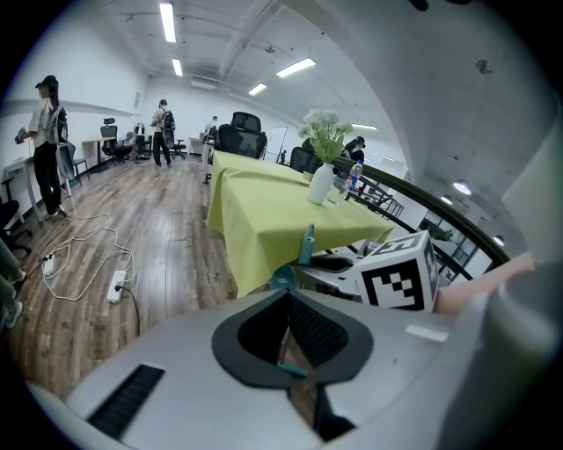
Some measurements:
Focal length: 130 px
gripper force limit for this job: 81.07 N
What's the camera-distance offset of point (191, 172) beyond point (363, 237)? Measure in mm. 2311 millimeters
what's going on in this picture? a wide fisheye view from a gripper in an office-like room with a wood-look floor, a table with a yellow-green cloth and a vase of white flowers, and several people in the background.
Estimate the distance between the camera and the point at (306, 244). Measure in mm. 214 millimeters
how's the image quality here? bright but a bit soft, with fisheye distortion and dark corners
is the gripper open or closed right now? it's hard to tell for sure, but the fingers look close together near the tips.
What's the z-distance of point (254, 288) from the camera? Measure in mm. 152 millimeters
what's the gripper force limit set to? 81.07 N
